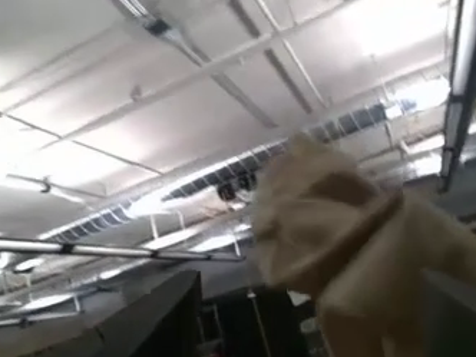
[INFO] claw tip to the lifted hat @ (344, 260) distance (mm): 76
